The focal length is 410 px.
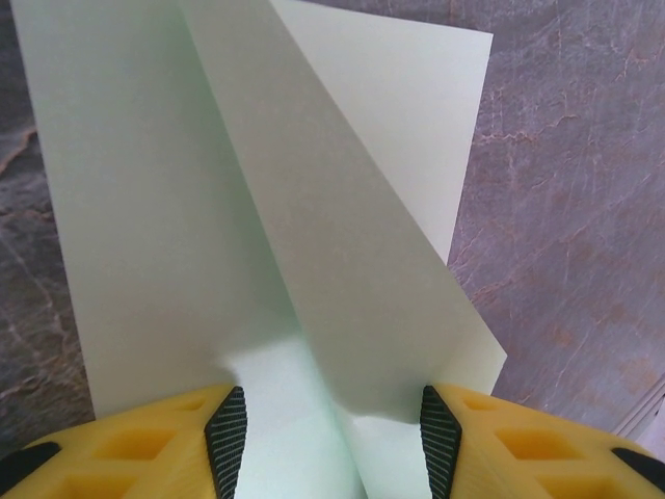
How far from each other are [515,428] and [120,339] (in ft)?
0.233

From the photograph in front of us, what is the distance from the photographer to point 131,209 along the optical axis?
0.067 metres

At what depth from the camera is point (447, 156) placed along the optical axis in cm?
11.0

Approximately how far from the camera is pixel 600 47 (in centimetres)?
14.0

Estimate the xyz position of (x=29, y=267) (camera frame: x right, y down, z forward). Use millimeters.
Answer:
(-45, 3, 61)

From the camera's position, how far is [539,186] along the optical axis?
5.78 inches

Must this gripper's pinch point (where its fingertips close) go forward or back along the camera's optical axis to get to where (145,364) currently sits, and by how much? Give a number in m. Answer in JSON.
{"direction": "back", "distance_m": 0.017}

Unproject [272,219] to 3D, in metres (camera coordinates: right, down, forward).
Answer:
(-0.010, -0.006, 0.077)

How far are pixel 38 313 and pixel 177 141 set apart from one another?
3.5cm

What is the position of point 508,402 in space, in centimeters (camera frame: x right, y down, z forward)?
(3.5, 3.0, 7.9)

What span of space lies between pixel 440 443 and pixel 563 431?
2.3 cm

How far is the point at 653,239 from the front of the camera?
0.854 ft

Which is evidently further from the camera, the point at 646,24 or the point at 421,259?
the point at 646,24

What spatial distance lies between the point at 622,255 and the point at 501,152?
16.3cm

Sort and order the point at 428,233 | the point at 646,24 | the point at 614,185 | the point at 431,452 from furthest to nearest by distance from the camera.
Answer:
1. the point at 614,185
2. the point at 646,24
3. the point at 428,233
4. the point at 431,452

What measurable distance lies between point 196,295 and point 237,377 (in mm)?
24

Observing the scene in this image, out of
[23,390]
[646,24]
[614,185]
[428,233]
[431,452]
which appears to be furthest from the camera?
[614,185]

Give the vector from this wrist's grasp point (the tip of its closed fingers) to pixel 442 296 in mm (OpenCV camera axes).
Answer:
(25, -24, 1)

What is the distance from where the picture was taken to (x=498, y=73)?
0.112 m

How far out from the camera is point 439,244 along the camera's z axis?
121mm

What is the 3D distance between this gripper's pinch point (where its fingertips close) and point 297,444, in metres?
0.028

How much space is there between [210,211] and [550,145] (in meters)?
0.123

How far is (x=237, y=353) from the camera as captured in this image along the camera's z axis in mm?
89

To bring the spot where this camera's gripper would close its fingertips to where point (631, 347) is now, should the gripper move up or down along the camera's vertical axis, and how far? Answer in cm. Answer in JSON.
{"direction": "down", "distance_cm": 4.4}

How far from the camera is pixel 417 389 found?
0.333 ft

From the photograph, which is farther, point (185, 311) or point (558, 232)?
point (558, 232)

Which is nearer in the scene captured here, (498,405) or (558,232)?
(498,405)
